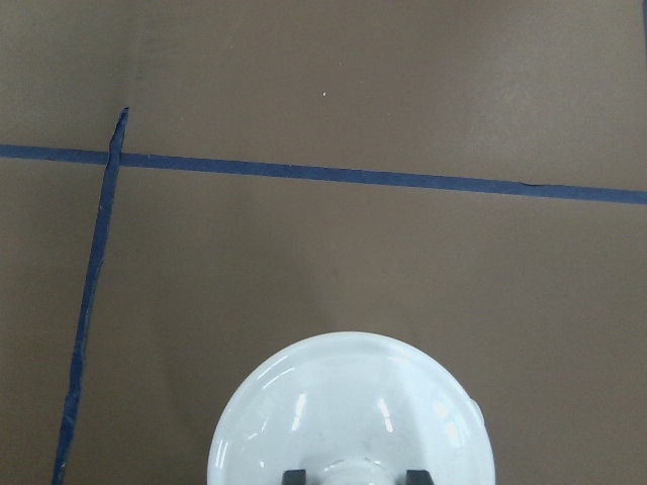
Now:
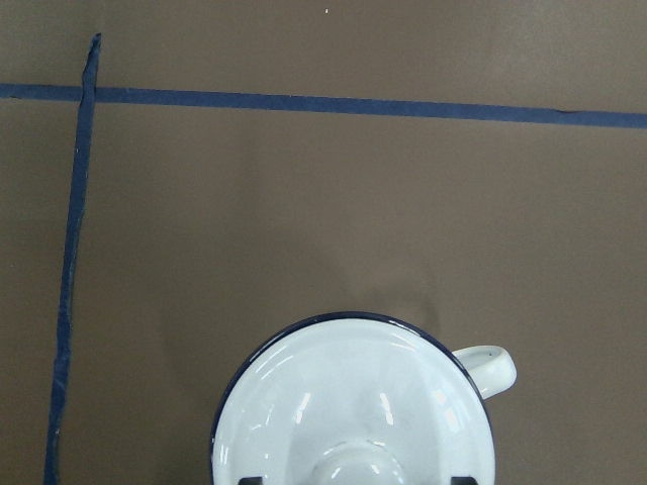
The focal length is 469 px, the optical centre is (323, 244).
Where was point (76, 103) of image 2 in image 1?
[103, 166]
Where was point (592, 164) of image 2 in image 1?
[556, 231]
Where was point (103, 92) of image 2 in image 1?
[127, 157]
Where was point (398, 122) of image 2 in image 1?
[384, 190]
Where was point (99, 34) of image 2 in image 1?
[127, 108]
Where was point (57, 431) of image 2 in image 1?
[63, 465]
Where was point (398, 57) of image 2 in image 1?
[385, 134]
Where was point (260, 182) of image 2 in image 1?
[261, 239]
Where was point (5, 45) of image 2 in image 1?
[44, 115]
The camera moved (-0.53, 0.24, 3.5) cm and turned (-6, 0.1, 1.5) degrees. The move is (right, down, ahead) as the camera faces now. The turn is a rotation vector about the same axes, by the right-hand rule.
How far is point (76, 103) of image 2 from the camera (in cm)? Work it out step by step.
Same point in image 1: (103, 166)
Lens distortion: small
With the camera's turn undone = (103, 166) rotated by (6, -0.1, -1.5) degrees = (94, 120)
Shift in x = 94 - 76 = 18 px
Pixels from centre = 94 - 323 = -229 px
Depth = (focal length * move right - pixels from centre * move ahead) / shift = (469 * (-0.53) - (-229) * 3.5) / 18 = (-248.57 - (-801.5)) / 18 = 552.93 / 18 = 30.7 cm
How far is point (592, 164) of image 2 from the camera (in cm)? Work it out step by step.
Same point in image 1: (556, 231)
Lens distortion: small
With the camera's turn undone = (556, 231) rotated by (6, -0.1, -1.5) degrees = (556, 175)
Shift in x = 556 - 592 = -36 px
Pixels from centre = 556 - 323 = 233 px
Depth = (focal length * move right - pixels from centre * move ahead) / shift = (469 * (-0.53) - 233 * 3.5) / (-36) = (-248.57 - 815.5) / (-36) = -1064.07 / (-36) = 29.6 cm
